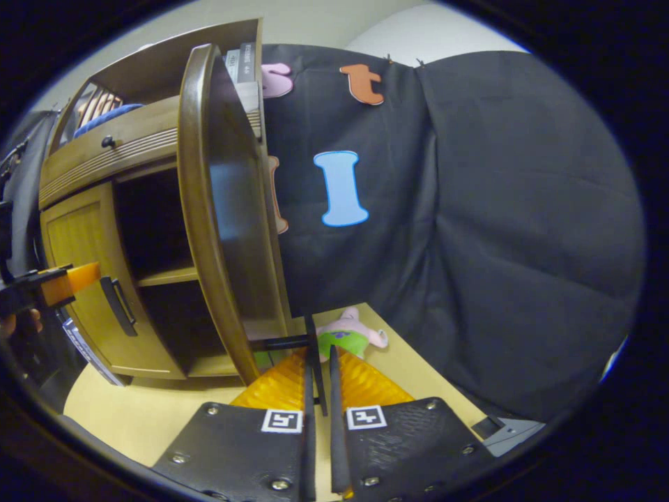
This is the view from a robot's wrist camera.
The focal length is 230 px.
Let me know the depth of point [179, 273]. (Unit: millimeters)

Maybe 312 millimeters.

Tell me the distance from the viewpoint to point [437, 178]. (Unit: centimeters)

Approximately 84.8 centimeters.

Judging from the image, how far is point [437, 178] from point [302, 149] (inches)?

Just about 23.1 inches.

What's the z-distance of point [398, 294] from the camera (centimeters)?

Approximately 95.5 centimeters.

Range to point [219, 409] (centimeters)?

Looks like 5.7 centimeters.

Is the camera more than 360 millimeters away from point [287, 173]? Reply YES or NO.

YES

